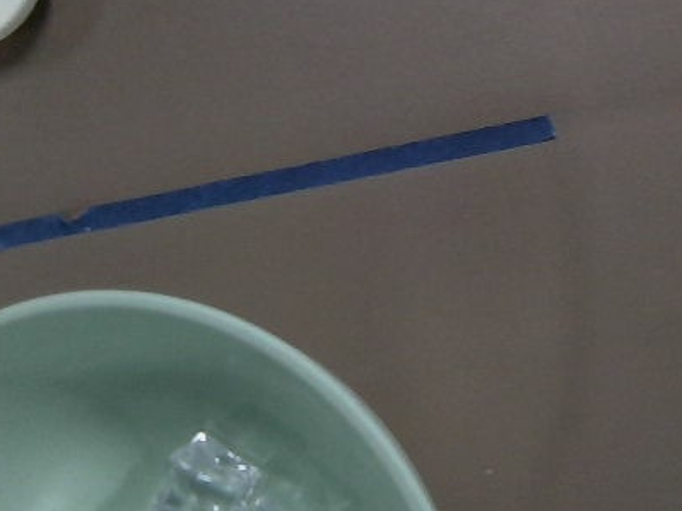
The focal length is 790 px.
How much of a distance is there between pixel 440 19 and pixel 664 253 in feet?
0.411

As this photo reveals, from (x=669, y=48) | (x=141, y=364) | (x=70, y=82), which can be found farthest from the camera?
(x=70, y=82)

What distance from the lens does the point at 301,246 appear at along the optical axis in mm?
313

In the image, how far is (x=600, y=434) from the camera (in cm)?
30.1

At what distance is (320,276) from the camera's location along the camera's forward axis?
0.312 meters

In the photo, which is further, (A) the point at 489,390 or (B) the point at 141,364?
(A) the point at 489,390

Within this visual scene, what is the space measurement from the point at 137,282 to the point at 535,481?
0.174 meters

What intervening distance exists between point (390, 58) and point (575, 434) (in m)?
0.162

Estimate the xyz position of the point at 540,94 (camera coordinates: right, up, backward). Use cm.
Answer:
(7.7, 6.2, -29.9)

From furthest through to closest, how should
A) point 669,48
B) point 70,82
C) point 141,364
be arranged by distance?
point 70,82 → point 669,48 → point 141,364

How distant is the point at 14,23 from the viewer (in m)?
0.315

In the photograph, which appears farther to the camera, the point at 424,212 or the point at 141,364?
the point at 424,212

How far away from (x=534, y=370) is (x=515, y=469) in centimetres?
3.9

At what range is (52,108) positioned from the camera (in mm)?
324

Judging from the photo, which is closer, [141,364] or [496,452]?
[141,364]

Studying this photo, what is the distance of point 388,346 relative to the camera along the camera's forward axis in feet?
1.017

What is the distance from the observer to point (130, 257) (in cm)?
32.2

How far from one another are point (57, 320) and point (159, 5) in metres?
0.162

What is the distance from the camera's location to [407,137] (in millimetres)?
306

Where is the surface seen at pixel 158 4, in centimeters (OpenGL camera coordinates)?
(-7.3, 10.1, -31.8)

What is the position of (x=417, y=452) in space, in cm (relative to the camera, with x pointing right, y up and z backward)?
(3.0, -7.6, -30.9)

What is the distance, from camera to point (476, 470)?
12.09 inches

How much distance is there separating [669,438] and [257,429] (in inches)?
6.72
